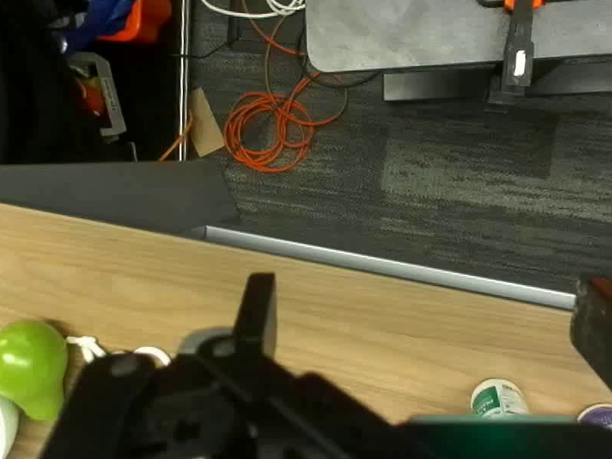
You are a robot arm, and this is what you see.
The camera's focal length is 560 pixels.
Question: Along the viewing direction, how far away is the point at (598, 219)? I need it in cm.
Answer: It's 140.7 centimeters away.

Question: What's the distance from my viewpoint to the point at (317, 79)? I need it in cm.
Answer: Roughly 152.4 centimeters.

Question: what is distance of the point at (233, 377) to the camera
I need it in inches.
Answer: The camera is 4.2 inches from the point at (233, 377).

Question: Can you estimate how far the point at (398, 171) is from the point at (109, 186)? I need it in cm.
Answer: I'd say 78.1 centimeters.

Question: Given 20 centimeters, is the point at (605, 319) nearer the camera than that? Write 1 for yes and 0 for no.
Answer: 1

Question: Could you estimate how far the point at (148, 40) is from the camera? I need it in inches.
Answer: The point at (148, 40) sits about 54.5 inches away.

